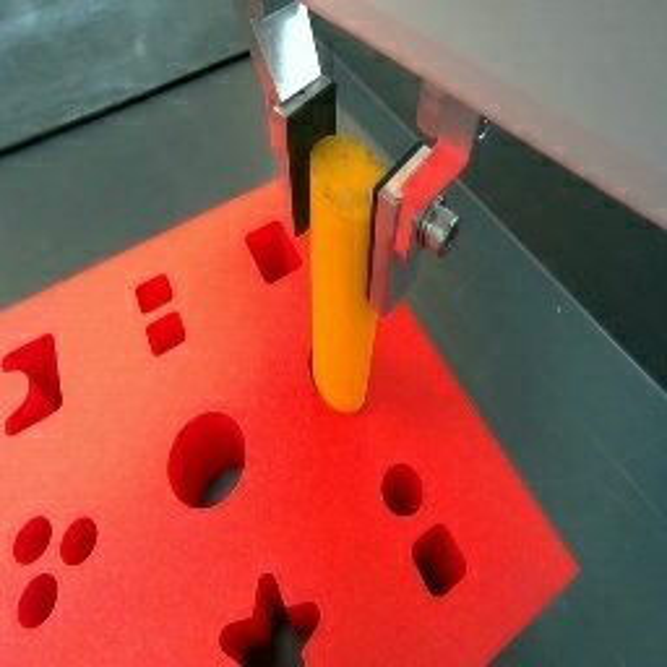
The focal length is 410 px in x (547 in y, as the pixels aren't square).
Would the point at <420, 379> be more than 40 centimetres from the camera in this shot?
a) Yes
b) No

b

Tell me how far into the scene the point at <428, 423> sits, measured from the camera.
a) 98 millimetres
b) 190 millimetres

b

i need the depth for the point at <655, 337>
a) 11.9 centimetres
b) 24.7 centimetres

b

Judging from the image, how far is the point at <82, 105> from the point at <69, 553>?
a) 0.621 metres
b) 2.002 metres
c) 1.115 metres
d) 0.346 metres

d

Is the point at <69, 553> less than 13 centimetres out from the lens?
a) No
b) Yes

a

